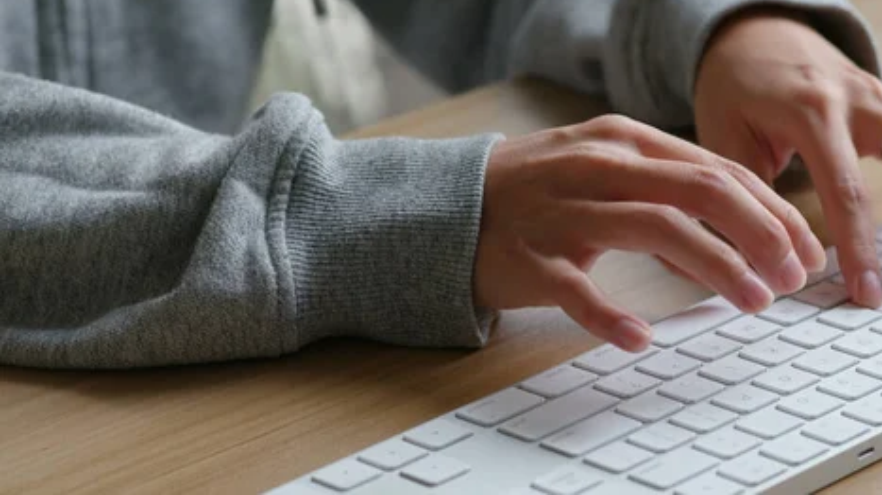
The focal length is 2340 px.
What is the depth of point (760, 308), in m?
0.77
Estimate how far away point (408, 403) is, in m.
0.77
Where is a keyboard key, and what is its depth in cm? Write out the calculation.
Position in the image: (558, 414)
Edges: (501, 431), (610, 395)
Size in the image = √((610 − 501)² + (431 − 395)²) = 115 px
True size ≈ 3.7 cm
Depth = focal length × true size ÷ size in the image = 2340 × 3.7 ÷ 115 = 75.3 cm
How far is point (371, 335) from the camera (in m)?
0.81
